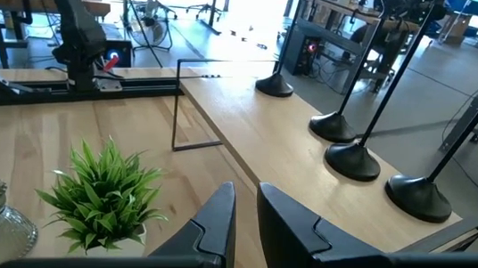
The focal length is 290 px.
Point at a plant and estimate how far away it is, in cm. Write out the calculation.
Location: (103, 198)
Opposite edges: (96, 160), (105, 248)
Size in the image = √((105 − 96)² + (248 − 160)²) = 88 px
True size ≈ 8.8 cm
Distance from the camera = focal length × true size / size in the image = 290 × 8.8 / 88 = 29.0 cm
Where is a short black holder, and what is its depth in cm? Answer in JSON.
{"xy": [329, 126], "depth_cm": 41.3}
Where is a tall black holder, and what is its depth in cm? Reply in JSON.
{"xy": [415, 194], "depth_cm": 31.7}
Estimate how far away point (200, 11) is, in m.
4.605
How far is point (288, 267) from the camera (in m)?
0.075
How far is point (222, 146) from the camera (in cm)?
61.3
